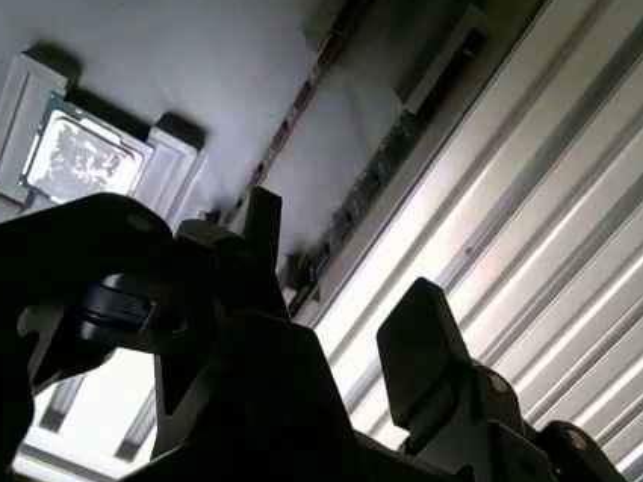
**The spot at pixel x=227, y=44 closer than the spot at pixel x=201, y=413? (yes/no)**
No.

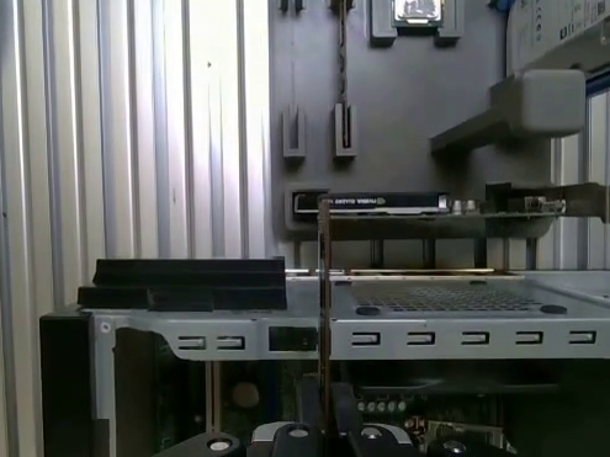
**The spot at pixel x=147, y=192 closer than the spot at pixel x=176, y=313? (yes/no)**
No.

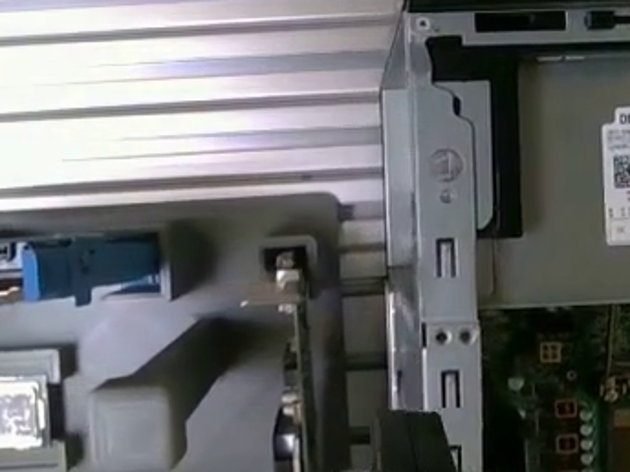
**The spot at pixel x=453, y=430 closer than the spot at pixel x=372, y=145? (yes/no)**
Yes.

